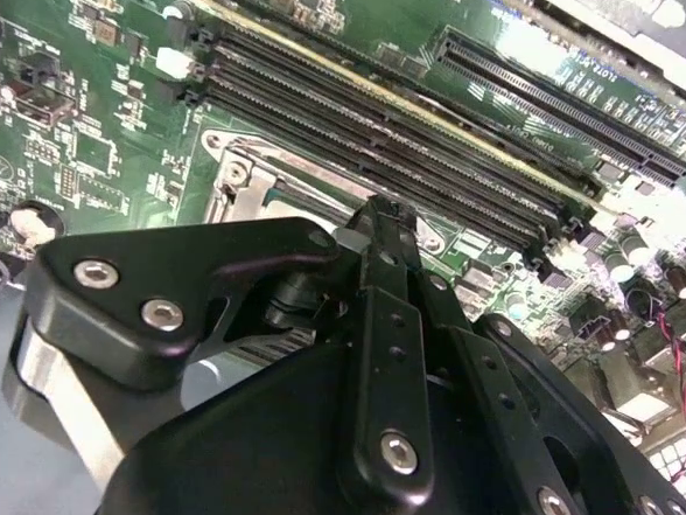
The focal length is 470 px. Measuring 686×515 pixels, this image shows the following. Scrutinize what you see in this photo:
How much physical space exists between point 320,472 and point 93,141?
0.17 meters

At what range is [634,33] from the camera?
7.3 cm

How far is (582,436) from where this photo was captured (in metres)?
0.09

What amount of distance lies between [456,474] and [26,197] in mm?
217

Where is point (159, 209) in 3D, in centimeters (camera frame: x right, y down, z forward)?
(-7.8, -2.0, 19.9)

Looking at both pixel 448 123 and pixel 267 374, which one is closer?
pixel 267 374

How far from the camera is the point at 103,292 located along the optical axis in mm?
68

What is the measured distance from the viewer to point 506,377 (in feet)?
0.29

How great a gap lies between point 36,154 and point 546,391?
0.21m

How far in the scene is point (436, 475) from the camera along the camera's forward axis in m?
0.07

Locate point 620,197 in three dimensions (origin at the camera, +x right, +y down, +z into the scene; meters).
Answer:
(0.099, -0.021, 0.162)

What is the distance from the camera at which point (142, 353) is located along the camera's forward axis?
2.56 inches

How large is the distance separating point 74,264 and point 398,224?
95mm

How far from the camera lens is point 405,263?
125 millimetres

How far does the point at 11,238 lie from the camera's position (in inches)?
8.82

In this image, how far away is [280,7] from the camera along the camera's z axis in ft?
0.46

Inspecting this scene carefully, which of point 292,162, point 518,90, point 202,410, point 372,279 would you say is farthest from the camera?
point 292,162

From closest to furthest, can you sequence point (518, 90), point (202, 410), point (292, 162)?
point (202, 410)
point (518, 90)
point (292, 162)

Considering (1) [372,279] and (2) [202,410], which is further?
(1) [372,279]

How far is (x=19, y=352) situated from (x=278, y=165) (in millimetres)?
115

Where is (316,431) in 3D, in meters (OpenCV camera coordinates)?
(-0.004, 0.026, 0.068)

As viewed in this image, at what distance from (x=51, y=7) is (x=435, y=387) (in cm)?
17.2

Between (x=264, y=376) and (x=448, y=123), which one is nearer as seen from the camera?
(x=264, y=376)
